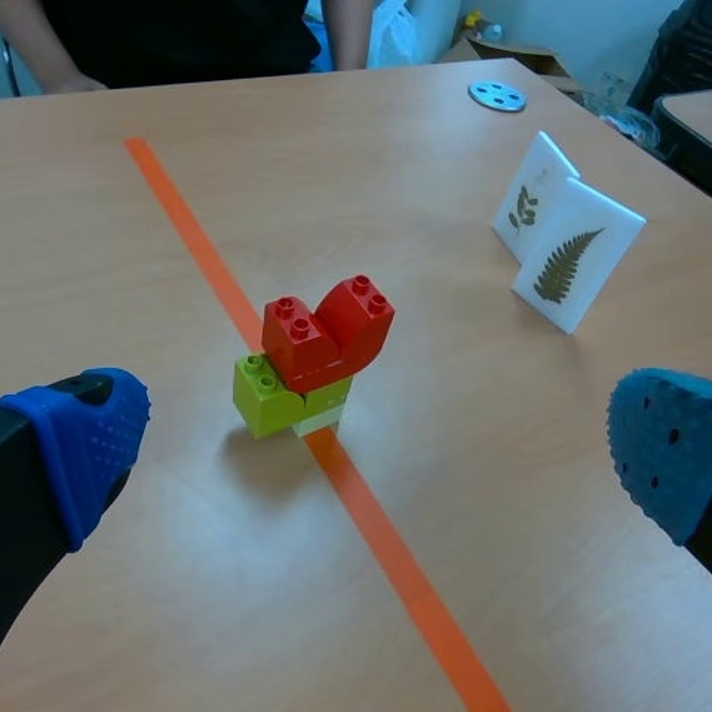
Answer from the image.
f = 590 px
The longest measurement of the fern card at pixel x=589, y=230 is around 10 cm.
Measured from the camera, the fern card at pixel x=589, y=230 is 43 cm away.
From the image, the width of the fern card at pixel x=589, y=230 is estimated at 6 cm.
